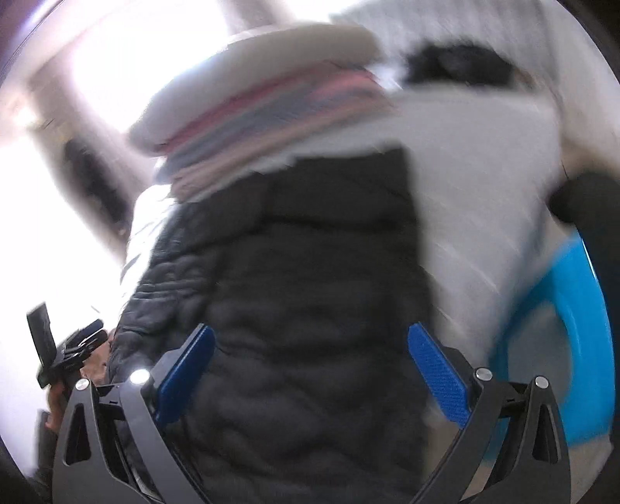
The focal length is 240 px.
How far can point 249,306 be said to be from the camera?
314 millimetres

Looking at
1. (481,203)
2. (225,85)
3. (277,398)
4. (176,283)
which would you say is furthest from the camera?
(225,85)

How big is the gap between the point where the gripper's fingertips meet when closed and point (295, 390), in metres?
0.123

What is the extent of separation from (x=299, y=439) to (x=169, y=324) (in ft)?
0.959

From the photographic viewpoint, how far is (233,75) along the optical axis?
0.579 meters

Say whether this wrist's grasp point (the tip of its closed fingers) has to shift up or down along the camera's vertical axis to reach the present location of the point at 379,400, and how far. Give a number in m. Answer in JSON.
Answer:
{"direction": "down", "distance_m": 0.091}

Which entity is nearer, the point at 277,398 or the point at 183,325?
the point at 277,398

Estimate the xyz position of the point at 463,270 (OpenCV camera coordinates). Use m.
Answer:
(0.202, 0.018, 0.259)

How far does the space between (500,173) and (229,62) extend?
0.808m

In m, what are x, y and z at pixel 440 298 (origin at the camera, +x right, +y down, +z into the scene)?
(0.160, 0.050, 0.250)

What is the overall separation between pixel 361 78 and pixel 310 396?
2.808ft

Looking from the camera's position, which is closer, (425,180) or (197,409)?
(197,409)

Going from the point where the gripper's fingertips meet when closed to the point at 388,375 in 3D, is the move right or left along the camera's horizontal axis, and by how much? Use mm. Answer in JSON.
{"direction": "right", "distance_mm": 75}

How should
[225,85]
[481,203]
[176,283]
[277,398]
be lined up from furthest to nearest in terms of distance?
[225,85], [176,283], [481,203], [277,398]

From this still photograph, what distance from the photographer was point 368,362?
20.7 centimetres

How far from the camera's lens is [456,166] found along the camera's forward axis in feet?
1.275

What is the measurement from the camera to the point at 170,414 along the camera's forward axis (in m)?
0.063

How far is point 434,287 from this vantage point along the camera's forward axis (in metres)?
0.262

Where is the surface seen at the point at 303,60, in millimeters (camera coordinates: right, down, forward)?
(-9, -641, 588)

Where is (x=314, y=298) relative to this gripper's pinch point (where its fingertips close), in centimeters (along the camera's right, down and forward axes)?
(0.8, 1.4, 15.4)

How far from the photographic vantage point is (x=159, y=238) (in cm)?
59.6

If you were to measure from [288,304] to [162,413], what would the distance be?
234 mm

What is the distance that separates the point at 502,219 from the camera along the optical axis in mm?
274

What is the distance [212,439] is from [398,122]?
32.59 inches

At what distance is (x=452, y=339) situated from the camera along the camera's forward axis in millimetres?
213

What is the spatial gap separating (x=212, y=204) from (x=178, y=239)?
12.6 centimetres

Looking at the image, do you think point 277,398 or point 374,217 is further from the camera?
point 374,217
